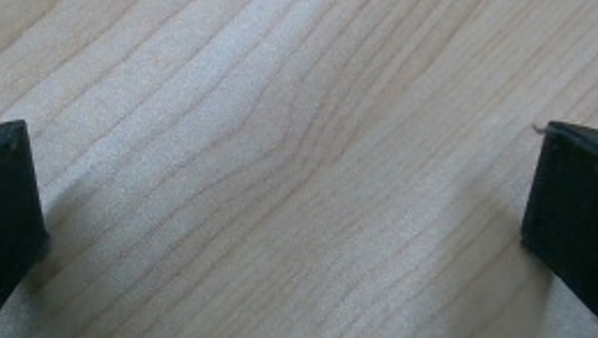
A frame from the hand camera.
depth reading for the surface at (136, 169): 10.5cm.
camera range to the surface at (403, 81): 11.9cm.
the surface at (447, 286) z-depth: 10.4cm.
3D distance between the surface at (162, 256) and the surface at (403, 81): 6.7cm.
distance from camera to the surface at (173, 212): 10.2cm.
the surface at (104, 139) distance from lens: 10.6cm.
